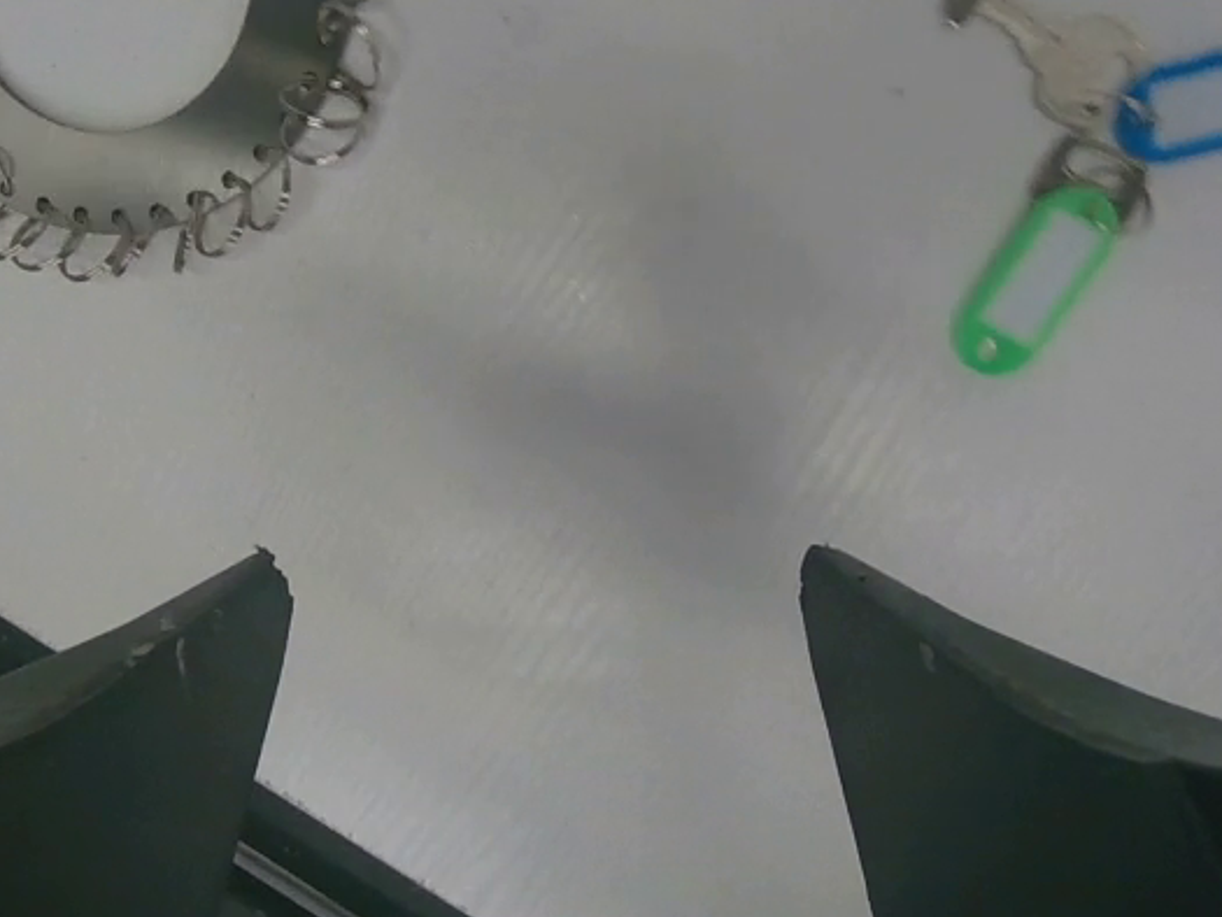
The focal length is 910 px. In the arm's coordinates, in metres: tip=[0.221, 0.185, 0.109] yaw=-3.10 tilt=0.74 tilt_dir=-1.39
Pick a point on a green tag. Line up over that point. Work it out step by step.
Green tag: pixel (1053, 254)
Where the gripper would land: (594, 477)
Gap right in the picture ≈ 0.112 m
Gap up in the picture ≈ 0.057 m
Picture right, in the arm's axes = (cos(yaw), sin(yaw)) = (cos(-3.10), sin(-3.10)) = (-0.999, -0.042)
Picture up, in the arm's axes = (-sin(yaw), cos(yaw)) = (0.042, -0.999)
Move = gap right * picture right + gap up * picture up = 0.112 * (-0.999, -0.042) + 0.057 * (0.042, -0.999) = (-0.109, -0.062) m
Target = tip + move = (0.221, 0.185) + (-0.109, -0.062) = (0.112, 0.123) m
Length of the move = sqrt((-0.109)^2 + (-0.062)^2) = 0.125 m
Lined up to begin with (within 0.02 m)? 0.125 >= 0.02, so no
